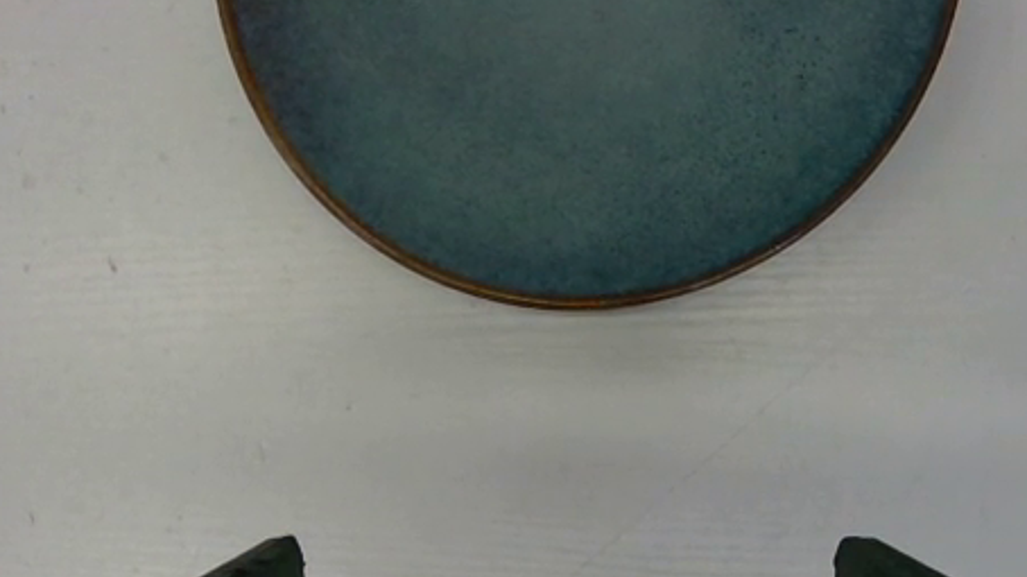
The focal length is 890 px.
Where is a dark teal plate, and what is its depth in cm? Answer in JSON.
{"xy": [575, 89], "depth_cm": 27.5}
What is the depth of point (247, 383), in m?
0.302
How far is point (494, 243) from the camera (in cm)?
26.9
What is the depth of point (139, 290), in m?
0.300
